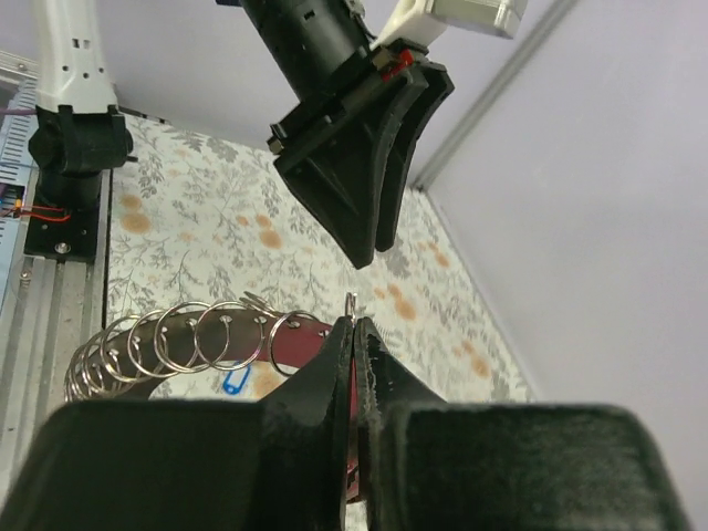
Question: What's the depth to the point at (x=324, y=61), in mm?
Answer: 242 mm

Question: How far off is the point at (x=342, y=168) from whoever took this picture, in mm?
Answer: 256 mm

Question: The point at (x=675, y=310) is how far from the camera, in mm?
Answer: 662 mm

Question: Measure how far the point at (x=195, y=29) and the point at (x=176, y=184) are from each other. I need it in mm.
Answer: 272 mm

